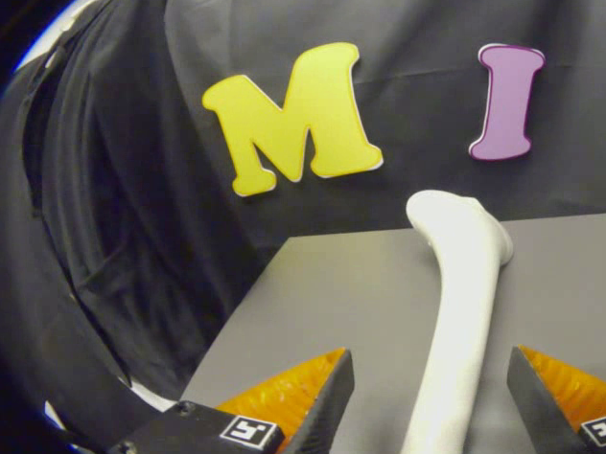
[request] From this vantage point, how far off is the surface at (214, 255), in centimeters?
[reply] around 37.4 centimeters
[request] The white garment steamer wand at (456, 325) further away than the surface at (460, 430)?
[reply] yes
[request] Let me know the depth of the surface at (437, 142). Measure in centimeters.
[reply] around 60.3 centimeters
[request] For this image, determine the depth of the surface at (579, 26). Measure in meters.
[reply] around 0.344 meters
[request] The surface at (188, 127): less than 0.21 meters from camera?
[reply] no
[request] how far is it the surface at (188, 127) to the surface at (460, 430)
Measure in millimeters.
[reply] around 386 millimeters
